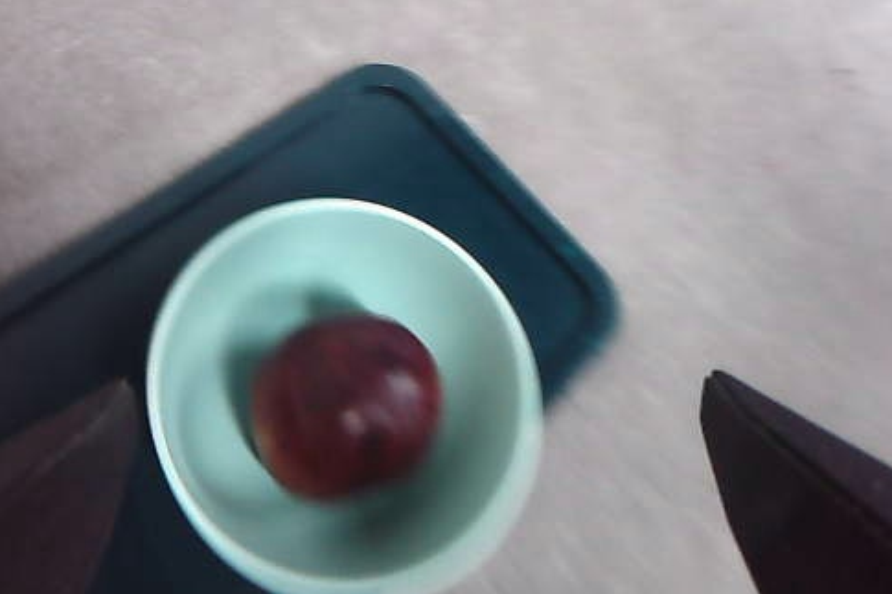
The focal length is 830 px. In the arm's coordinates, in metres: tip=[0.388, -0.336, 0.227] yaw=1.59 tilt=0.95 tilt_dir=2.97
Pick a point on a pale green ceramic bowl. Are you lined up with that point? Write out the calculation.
Pale green ceramic bowl: at (291, 263)
Spot straight below the gripper: (280, 587)
Gap right in the picture ≈ -0.009 m
Gap up in the picture ≈ 0.100 m
Picture right, in the arm's axes = (cos(yaw), sin(yaw)) = (cos(1.59), sin(1.59)) = (-0.019, 1.000)
Picture up, in the arm's axes = (-sin(yaw), cos(yaw)) = (-1.000, -0.019)
Move = gap right * picture right + gap up * picture up = -0.009 * (-0.019, 1.000) + 0.100 * (-1.000, -0.019) = (-0.100, -0.011) m
Target = tip + move = (0.388, -0.336) + (-0.100, -0.011) = (0.288, -0.347) m
Length of the move = sqrt((-0.100)^2 + (-0.011)^2) = 0.101 m
Lined up (within 0.02 m)? 0.101 >= 0.02, so no
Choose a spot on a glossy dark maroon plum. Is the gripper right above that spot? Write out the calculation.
Glossy dark maroon plum: at (348, 392)
Spot straight below the gripper: (280, 587)
Gap right in the picture ≈ 0.011 m
Gap up in the picture ≈ 0.048 m
Picture right, in the arm's axes = (cos(yaw), sin(yaw)) = (cos(1.59), sin(1.59)) = (-0.019, 1.000)
Picture up, in the arm's axes = (-sin(yaw), cos(yaw)) = (-1.000, -0.019)
Move = gap right * picture right + gap up * picture up = 0.011 * (-0.019, 1.000) + 0.048 * (-1.000, -0.019) = (-0.048, 0.010) m
Target = tip + move = (0.388, -0.336) + (-0.048, 0.010) = (0.340, -0.326) m
Length of the move = sqrt((-0.048)^2 + 0.010^2) = 0.049 m
Lined up (within 0.02 m)? 0.049 >= 0.02, so no
